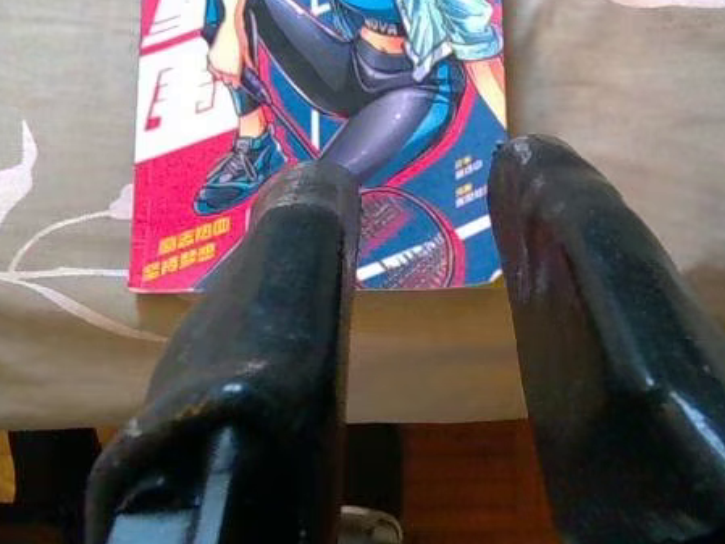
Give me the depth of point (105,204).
264 mm
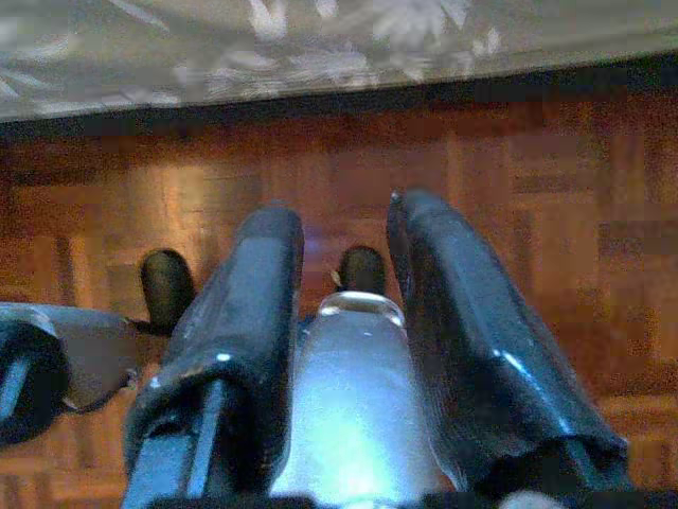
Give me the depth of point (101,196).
663 mm
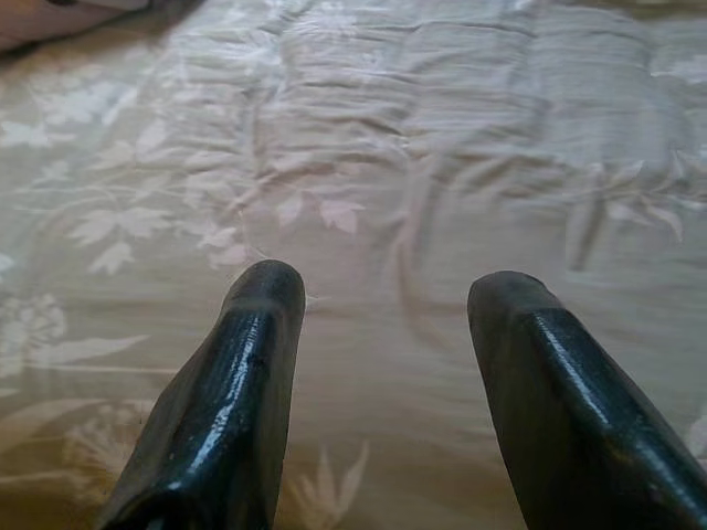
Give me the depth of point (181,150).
410 mm
